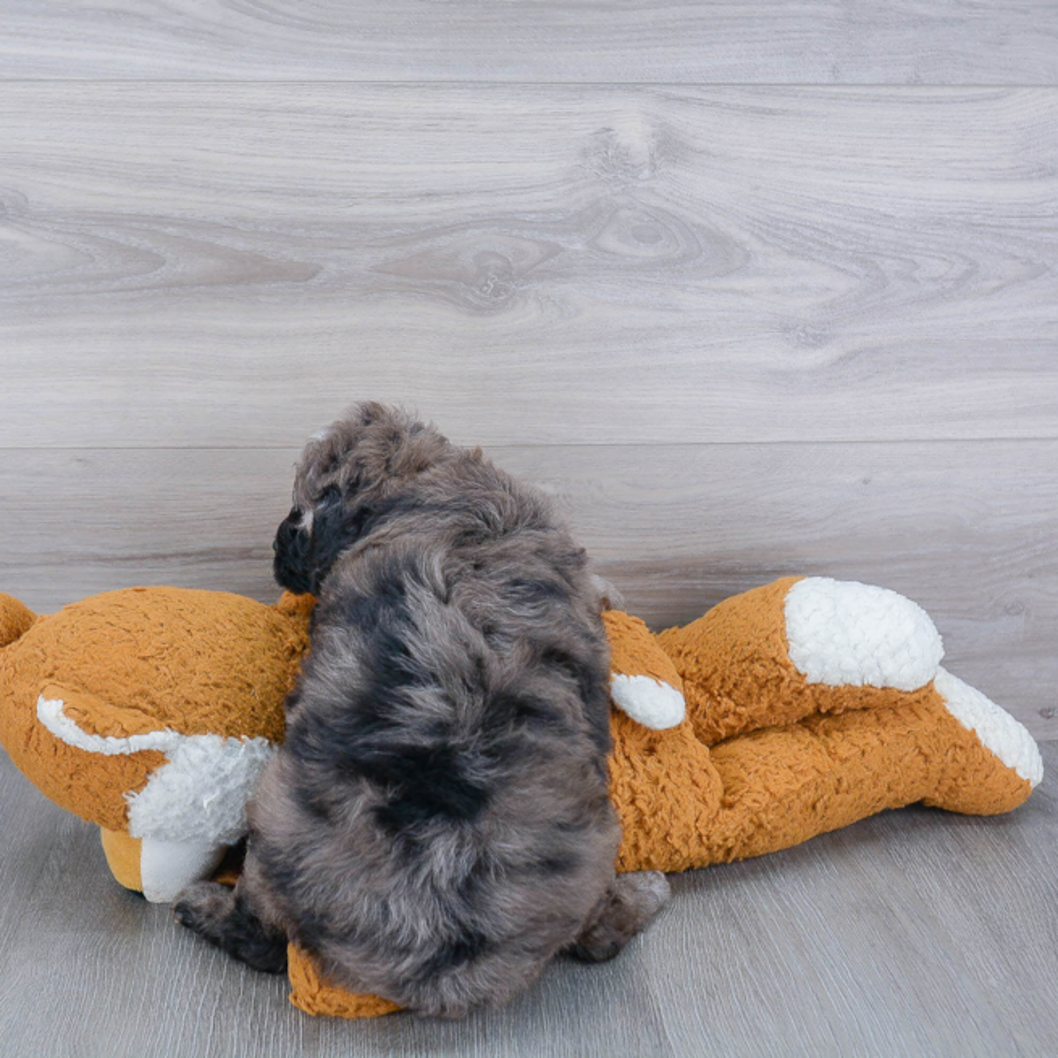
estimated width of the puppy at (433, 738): 14.8cm.
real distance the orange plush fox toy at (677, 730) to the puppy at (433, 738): 19.9cm.
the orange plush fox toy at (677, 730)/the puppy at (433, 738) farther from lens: The orange plush fox toy.
